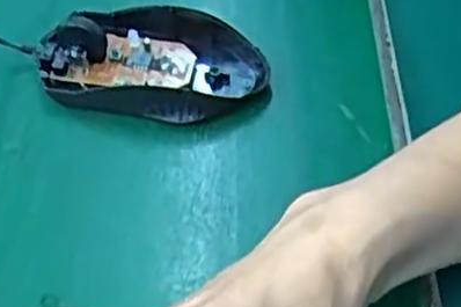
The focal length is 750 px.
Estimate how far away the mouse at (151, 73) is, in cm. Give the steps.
Opposite edges: (35, 49), (269, 89)
True size: about 12.0 cm
Apparent size = sqrt((269 - 35)^2 + (89 - 49)^2) = 237 px
Depth = focal length * true size / apparent size = 750 * 12.0 / 237 = 38.0 cm
